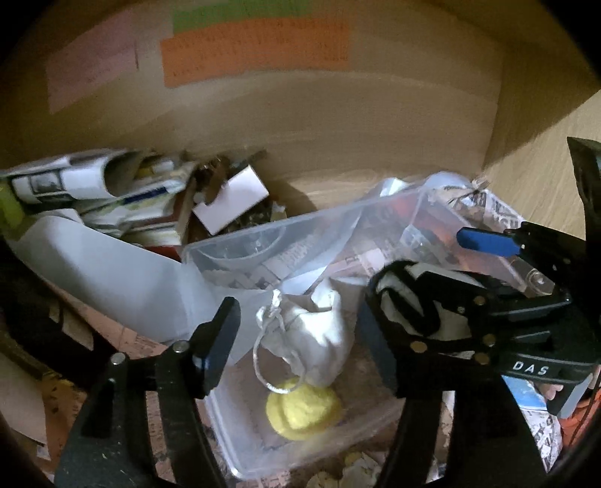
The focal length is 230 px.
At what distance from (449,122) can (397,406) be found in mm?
382

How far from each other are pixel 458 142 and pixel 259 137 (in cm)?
32.7

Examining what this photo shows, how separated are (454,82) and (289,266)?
36.0 centimetres

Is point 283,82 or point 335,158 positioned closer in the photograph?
point 283,82

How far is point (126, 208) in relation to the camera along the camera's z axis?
5.48 inches

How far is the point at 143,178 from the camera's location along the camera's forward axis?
168 mm

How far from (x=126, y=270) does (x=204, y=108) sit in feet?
0.597

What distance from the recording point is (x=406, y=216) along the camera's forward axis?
0.843ft

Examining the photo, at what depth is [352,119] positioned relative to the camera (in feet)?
0.833

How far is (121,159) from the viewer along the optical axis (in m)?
0.165

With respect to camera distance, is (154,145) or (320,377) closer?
(320,377)

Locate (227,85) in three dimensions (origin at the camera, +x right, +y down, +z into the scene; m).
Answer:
(-0.077, -0.167, 0.194)

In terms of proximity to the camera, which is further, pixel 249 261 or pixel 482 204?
pixel 482 204

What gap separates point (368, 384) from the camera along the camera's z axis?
0.155 meters

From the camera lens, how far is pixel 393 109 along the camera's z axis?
250 mm

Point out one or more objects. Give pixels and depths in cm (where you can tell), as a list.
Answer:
- yellow soft ball [301, 408]: 11.2 cm
- small white box [233, 198]: 21.2 cm
- clear plastic bin [301, 228]
- white cloth pouch [315, 330]

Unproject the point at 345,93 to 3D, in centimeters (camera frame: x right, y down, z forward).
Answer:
(5.4, -17.6, 22.8)

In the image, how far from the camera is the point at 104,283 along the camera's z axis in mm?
133
